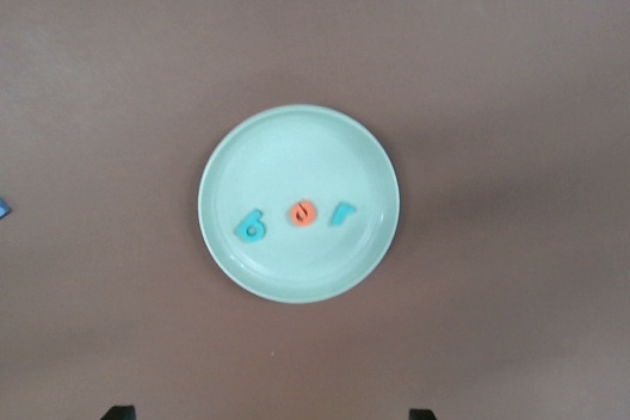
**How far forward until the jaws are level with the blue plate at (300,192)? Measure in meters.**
0.320 meters

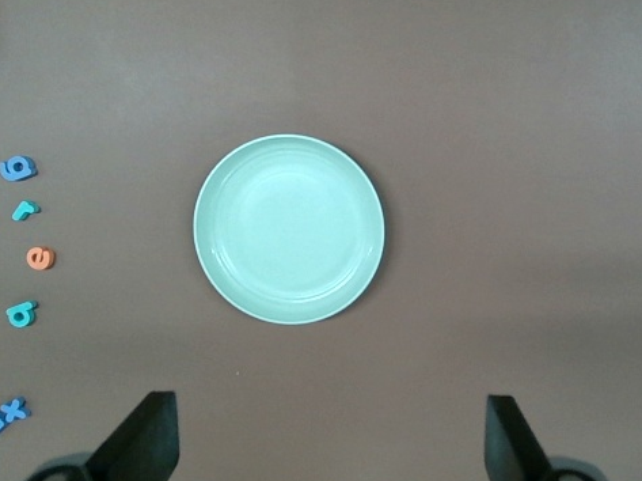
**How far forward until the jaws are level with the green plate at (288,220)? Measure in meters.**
0.405 meters

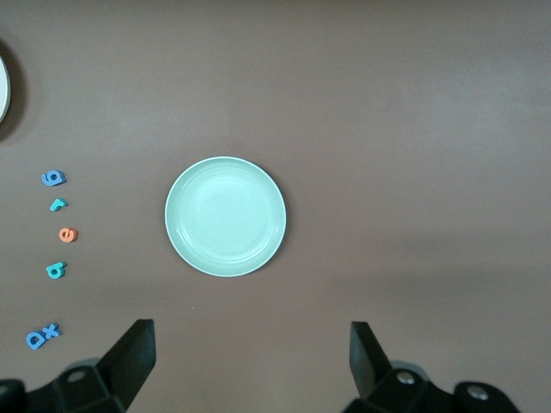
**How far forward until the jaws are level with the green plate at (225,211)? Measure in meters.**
0.405 meters

